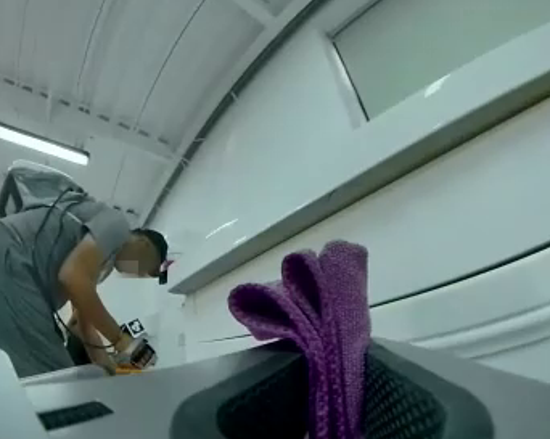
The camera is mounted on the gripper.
Please verify whether the lens is less than 0.8 m from point x=266, y=31.
Answer: no
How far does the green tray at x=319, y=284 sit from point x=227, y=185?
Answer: no green tray visible
distance from camera to the folds at x=322, y=399?
Answer: ~0.077 m
